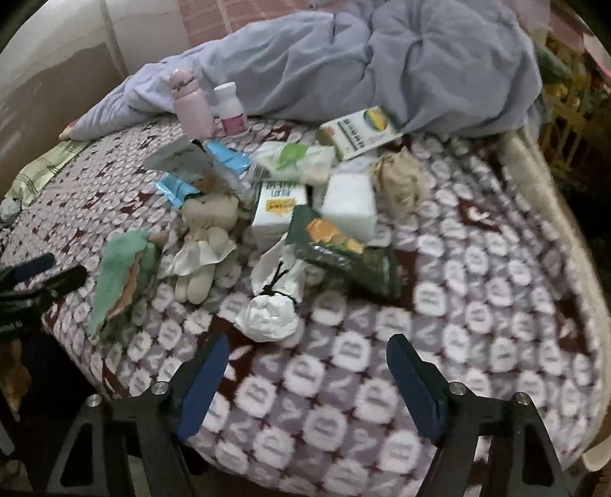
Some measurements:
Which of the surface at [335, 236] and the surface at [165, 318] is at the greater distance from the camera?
The surface at [165, 318]
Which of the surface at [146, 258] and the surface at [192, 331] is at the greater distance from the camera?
The surface at [146, 258]
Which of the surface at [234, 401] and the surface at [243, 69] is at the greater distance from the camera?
The surface at [243, 69]
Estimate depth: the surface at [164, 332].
7.2 inches
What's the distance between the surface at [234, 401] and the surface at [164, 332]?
3.7 inches
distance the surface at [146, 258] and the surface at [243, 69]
15.7 inches
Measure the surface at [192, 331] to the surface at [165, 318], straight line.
1.3 inches
